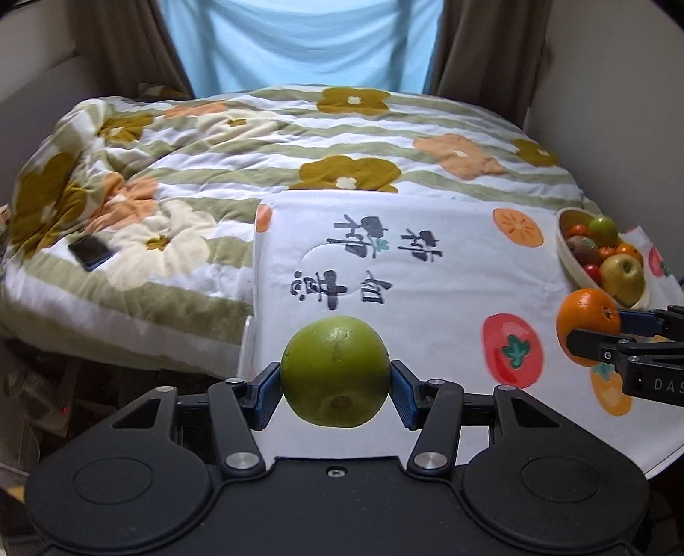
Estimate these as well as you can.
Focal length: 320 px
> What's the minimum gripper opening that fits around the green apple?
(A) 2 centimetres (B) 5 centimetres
B
